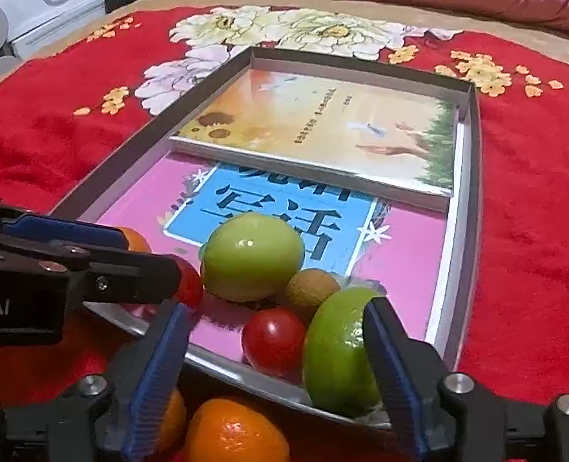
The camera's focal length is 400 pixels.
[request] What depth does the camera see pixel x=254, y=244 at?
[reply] roughly 0.180 m
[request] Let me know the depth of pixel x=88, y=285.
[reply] roughly 0.108 m
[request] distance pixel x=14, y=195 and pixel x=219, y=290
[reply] roughly 0.229 m
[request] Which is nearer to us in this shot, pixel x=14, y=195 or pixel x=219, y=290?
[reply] pixel x=219, y=290
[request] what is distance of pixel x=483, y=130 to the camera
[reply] roughly 0.292 m
